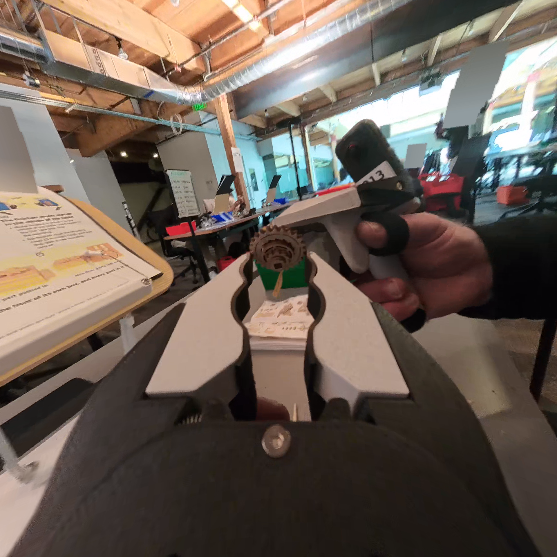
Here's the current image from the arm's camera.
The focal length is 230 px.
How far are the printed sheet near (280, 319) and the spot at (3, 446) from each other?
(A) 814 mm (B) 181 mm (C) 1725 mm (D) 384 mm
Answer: (D)
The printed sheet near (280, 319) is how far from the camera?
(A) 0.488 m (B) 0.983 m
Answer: (A)
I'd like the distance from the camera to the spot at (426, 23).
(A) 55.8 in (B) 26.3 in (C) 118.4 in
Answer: (C)
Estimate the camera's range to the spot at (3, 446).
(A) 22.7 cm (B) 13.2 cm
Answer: (A)
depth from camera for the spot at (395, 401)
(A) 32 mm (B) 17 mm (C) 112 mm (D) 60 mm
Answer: (D)
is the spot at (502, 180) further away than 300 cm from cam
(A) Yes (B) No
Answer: (A)
